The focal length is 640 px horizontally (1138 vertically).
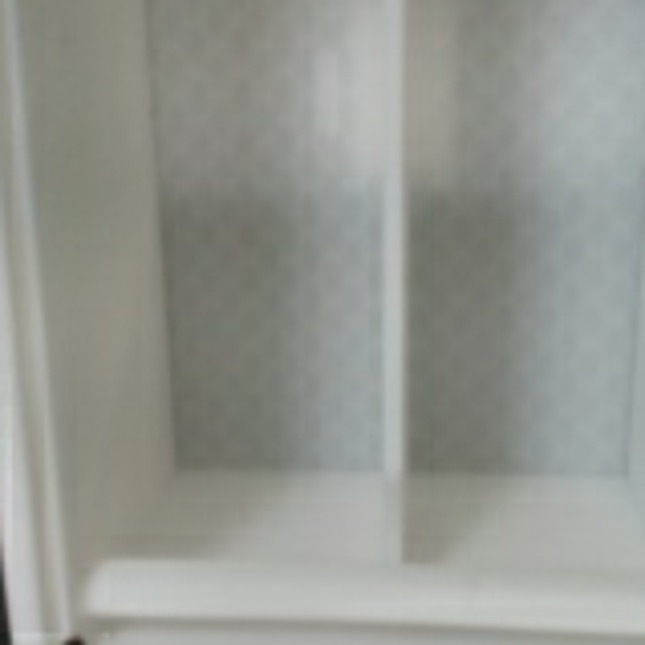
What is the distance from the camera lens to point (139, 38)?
0.164 m

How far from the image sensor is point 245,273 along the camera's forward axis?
6.82 inches

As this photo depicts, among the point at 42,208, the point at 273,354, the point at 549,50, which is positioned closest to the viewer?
the point at 42,208

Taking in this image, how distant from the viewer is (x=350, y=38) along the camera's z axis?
0.524 ft

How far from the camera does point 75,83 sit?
0.442 feet

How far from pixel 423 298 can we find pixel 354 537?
0.132 feet

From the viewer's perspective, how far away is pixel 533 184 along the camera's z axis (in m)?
0.158

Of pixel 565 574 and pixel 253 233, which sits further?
pixel 253 233

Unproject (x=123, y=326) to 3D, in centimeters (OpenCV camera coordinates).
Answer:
(-4.6, 0.1, 15.4)

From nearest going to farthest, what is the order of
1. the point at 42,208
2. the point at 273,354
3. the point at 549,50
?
1. the point at 42,208
2. the point at 549,50
3. the point at 273,354

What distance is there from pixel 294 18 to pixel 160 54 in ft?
0.114

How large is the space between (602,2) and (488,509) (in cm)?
7.4

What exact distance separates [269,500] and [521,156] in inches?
3.21

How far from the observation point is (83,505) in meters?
0.134

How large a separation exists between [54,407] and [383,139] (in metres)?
0.083

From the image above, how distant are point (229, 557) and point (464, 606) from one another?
5.6cm

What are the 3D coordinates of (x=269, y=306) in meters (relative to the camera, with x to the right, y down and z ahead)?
(-0.014, -0.002, 0.174)

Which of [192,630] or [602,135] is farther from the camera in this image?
[602,135]

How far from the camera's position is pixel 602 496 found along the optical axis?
16.2 centimetres

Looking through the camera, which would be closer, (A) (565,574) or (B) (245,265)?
(A) (565,574)

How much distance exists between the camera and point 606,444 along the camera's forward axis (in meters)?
0.165

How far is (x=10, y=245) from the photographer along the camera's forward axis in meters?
0.118

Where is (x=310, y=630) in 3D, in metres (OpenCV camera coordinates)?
(-0.002, 0.035, 0.130)
